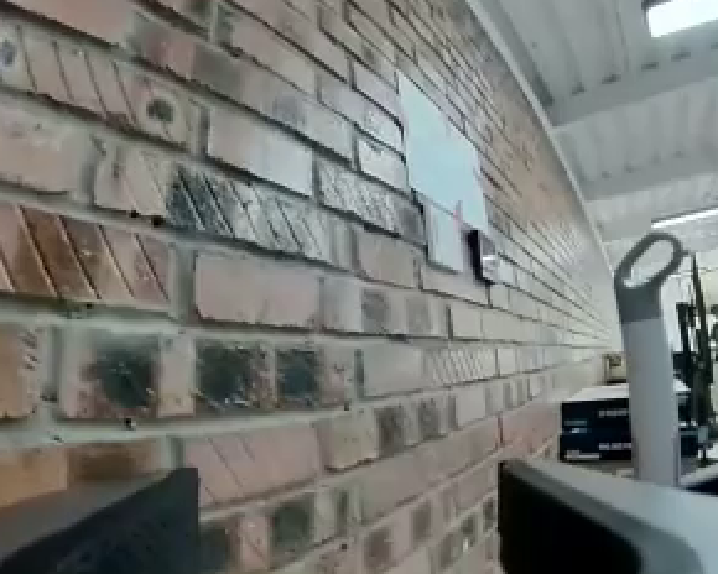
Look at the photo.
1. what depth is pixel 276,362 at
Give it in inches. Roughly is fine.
11 in
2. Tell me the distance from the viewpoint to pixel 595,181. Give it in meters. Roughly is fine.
3.14 m
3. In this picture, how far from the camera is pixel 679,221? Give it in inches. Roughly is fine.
122 in
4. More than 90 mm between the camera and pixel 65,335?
yes
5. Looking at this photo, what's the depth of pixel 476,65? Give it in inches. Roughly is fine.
37 in
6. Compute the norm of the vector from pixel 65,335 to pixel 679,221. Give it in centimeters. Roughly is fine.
452 cm
